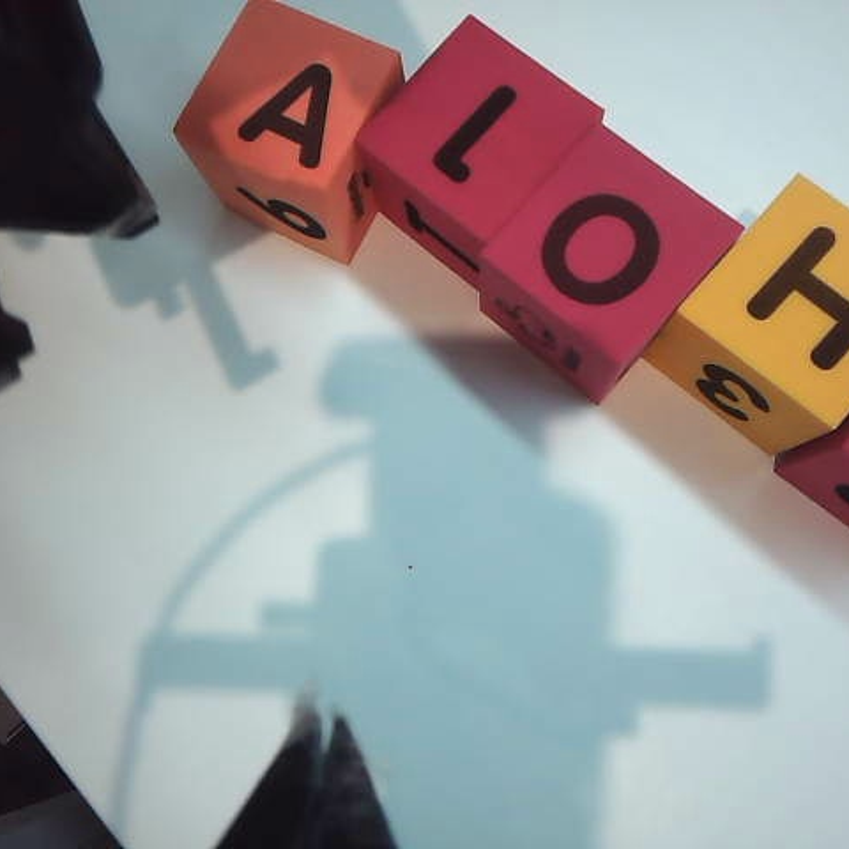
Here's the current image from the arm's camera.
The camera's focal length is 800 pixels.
The width of the pink-red block near [462, 145] is 6.4 cm.
